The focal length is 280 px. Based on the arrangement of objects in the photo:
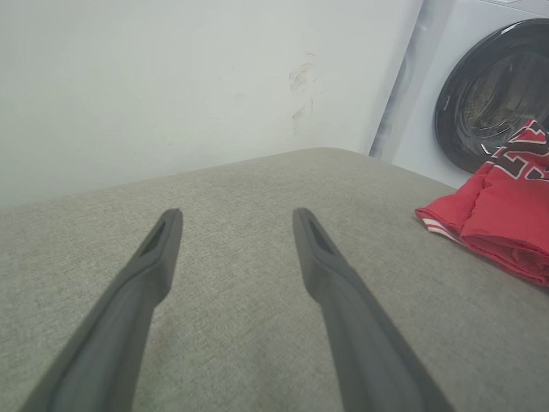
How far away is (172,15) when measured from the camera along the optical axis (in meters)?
0.421

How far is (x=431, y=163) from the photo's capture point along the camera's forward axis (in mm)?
945

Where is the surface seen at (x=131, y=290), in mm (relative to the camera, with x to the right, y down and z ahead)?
(-36, 21, 68)

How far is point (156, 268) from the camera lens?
0.252 ft

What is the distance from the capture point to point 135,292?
68mm

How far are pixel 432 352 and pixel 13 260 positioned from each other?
0.940 feet

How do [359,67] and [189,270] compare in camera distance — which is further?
[359,67]

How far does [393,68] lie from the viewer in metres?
0.934

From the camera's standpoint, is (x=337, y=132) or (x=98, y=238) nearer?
(x=98, y=238)

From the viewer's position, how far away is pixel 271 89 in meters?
0.641

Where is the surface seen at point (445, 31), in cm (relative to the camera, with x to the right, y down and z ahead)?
(47.4, -48.2, 78.0)

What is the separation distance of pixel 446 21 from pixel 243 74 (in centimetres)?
61.7

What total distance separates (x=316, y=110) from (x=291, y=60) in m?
0.178

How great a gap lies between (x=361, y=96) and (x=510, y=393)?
0.891 metres

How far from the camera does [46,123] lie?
0.360 meters

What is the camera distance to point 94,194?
0.281 m

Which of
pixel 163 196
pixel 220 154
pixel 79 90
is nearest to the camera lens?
pixel 163 196

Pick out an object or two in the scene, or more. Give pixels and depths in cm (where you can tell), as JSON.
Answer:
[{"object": "garment", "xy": [518, 222]}, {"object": "dark round door", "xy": [506, 91], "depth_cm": 81.4}, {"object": "pale wall", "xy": [111, 85], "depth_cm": 40.2}]
